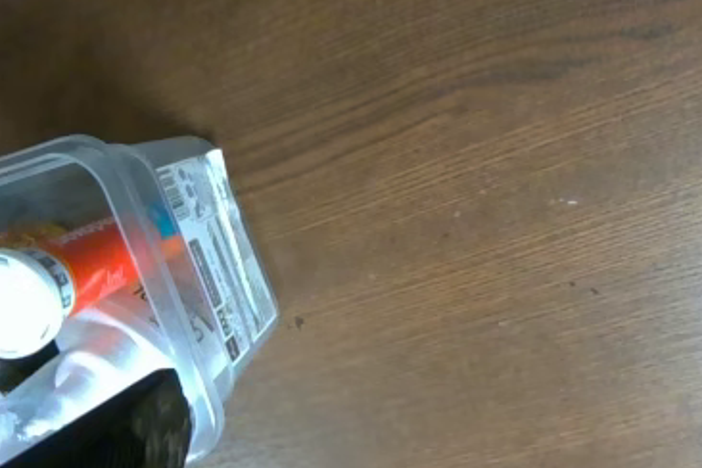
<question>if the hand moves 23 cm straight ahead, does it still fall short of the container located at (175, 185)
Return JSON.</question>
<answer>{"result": false}</answer>
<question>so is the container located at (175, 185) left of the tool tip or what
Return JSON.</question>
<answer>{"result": true}</answer>
